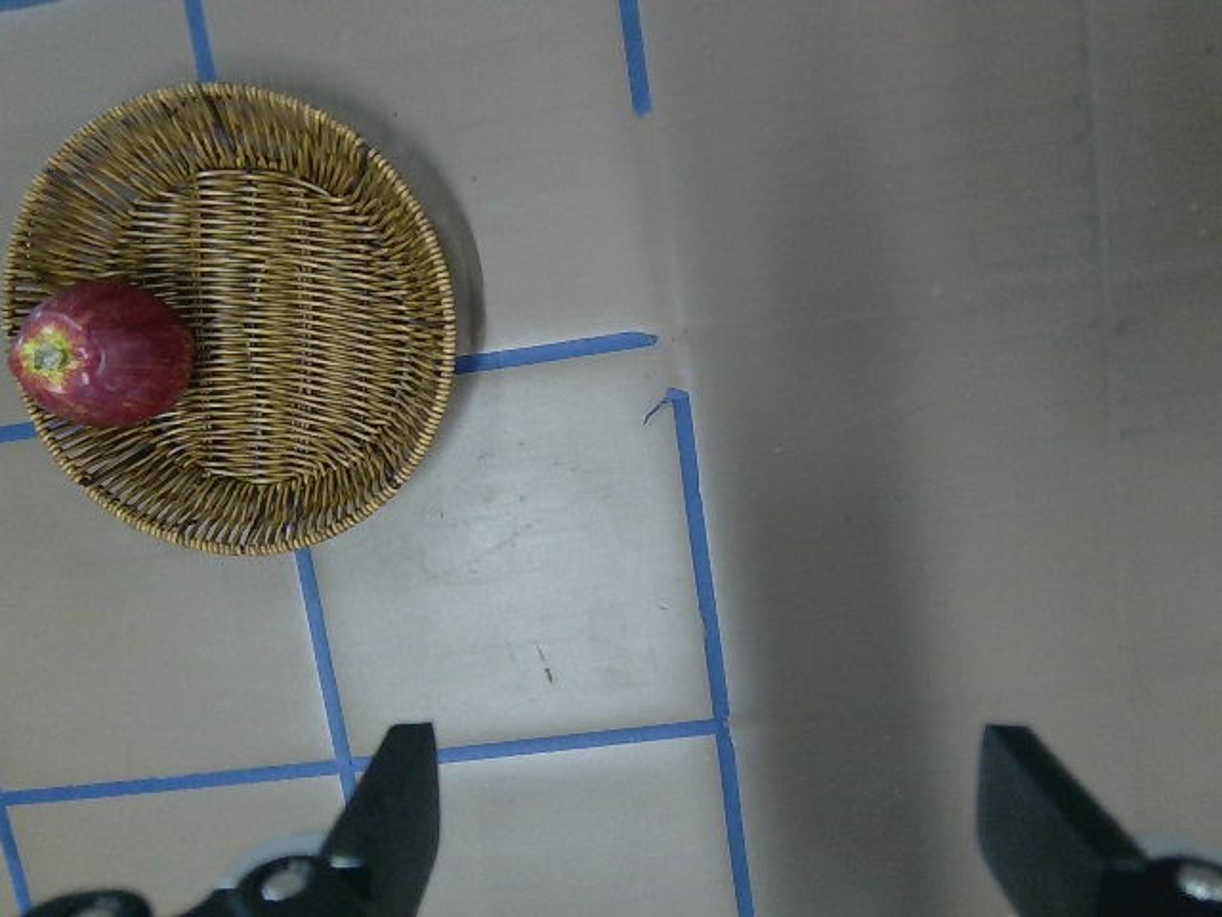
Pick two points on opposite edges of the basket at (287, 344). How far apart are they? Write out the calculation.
Actual size ≈ 25.0 cm
Edge pixels: (170, 88), (294, 549)
Size in the image = √((294 - 170)² + (549 - 88)²) = 477 px
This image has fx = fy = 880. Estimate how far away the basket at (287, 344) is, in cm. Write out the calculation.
Distance = focal length × actual size / size in the image = 880 × 25.0 / 477 = 46.1 cm
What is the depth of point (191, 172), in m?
0.48
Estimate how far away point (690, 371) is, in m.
0.50
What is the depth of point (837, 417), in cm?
49.8
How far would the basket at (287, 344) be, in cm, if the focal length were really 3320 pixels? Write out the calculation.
Distance = focal length × actual size / size in the image = 3320 × 25.0 / 477 = 174.0 cm
